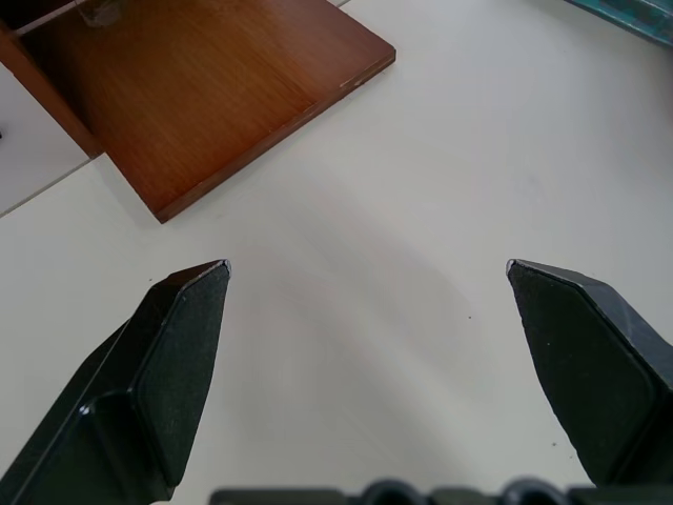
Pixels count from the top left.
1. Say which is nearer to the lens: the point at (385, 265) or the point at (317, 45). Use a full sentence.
When the point at (385, 265) and the point at (317, 45) are compared by distance to the camera, the closer is the point at (385, 265).
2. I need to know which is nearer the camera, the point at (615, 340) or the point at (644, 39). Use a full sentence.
Comparing the point at (615, 340) and the point at (644, 39), the smaller distance from the camera belongs to the point at (615, 340).
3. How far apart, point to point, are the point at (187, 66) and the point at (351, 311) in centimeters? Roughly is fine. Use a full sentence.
The actual distance between the point at (187, 66) and the point at (351, 311) is close to 19 centimeters.
